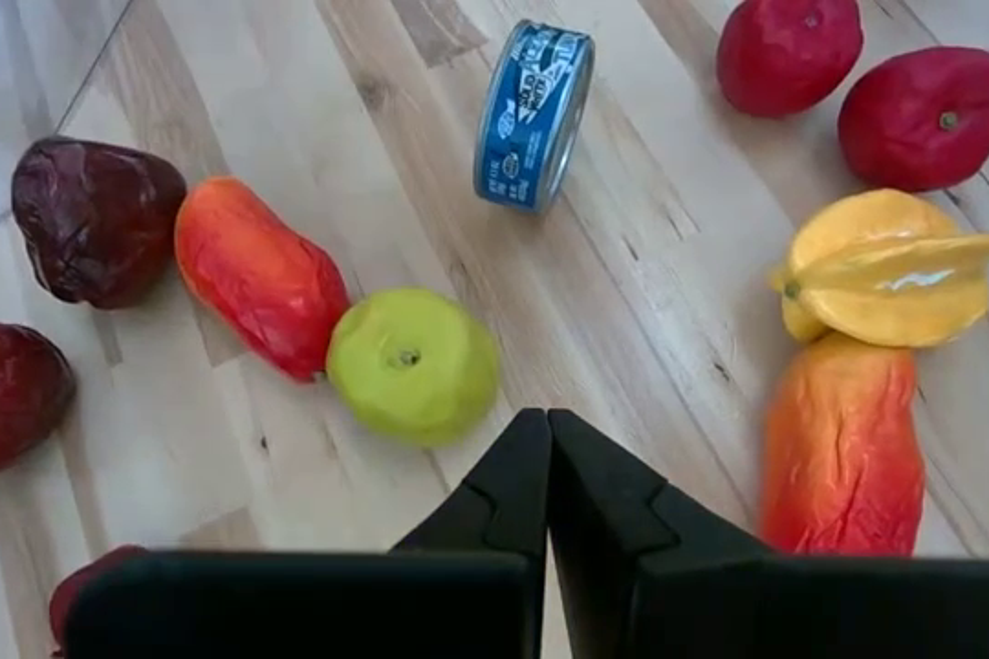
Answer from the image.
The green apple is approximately 7 cm in width.
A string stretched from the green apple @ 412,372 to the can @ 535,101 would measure 13 cm.
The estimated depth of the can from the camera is 25 cm.
